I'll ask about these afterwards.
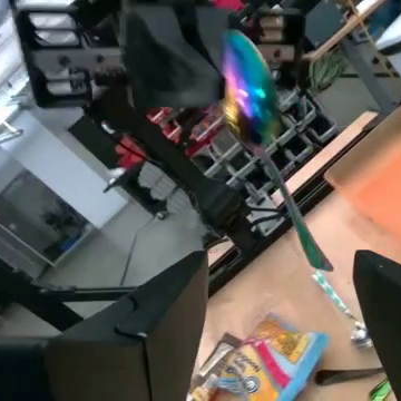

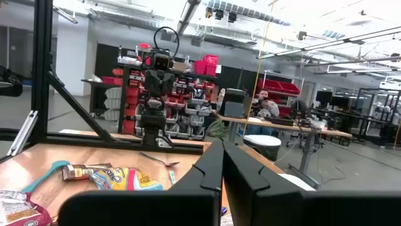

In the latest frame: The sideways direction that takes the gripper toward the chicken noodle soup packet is left.
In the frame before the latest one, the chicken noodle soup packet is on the right.
